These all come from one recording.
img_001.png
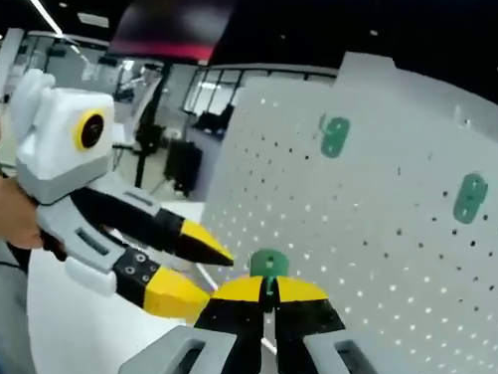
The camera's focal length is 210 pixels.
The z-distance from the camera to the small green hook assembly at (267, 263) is 5.1 inches.
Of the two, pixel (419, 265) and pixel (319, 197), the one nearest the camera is pixel (419, 265).
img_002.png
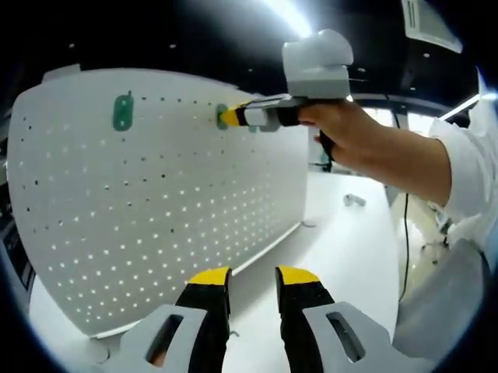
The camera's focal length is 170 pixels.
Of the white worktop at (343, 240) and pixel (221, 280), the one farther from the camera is the white worktop at (343, 240).
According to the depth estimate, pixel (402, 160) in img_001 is 6.2 inches from the camera.
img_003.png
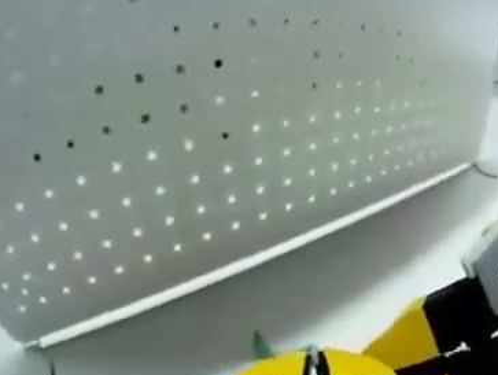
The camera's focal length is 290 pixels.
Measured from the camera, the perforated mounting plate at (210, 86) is 7.3 inches away.
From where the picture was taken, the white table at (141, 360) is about 7.4 inches away.
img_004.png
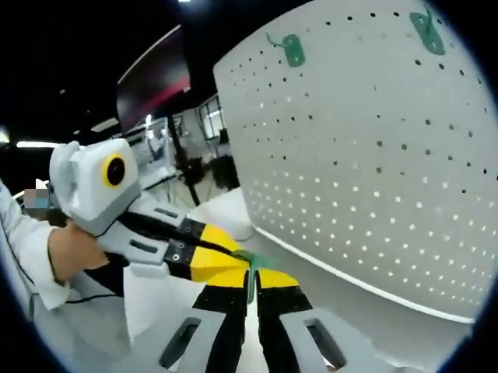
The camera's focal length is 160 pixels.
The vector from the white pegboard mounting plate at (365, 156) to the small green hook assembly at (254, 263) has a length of 5.7 inches.
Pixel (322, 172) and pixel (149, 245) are 7.6 inches apart.
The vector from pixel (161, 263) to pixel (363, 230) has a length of 8.3 inches.
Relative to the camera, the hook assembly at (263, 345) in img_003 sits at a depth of 7.3 inches.
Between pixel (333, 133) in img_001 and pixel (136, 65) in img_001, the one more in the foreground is pixel (333, 133) in img_001.
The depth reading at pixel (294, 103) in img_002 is 5.8 inches.
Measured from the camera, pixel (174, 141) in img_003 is 7.5 inches away.
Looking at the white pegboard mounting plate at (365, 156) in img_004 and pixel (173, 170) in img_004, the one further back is pixel (173, 170) in img_004.
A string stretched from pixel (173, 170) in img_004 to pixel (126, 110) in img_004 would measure 18.4 inches.
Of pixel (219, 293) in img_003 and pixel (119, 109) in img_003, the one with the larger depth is pixel (219, 293) in img_003.
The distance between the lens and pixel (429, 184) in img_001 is 5.4 inches.
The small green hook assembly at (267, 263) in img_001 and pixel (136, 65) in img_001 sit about 202.5 inches from each other.
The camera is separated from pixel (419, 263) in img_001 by 5.4 inches.
